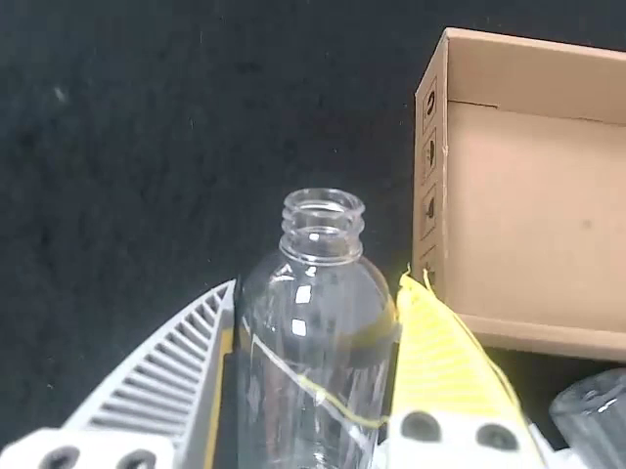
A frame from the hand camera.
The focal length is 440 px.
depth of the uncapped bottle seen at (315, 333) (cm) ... 11
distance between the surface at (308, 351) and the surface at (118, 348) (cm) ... 14
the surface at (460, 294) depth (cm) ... 24
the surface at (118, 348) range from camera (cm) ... 22
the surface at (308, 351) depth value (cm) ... 11
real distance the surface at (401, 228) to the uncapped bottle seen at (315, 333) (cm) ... 15
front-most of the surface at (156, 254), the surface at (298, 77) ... surface at (156, 254)
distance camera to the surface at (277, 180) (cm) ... 25
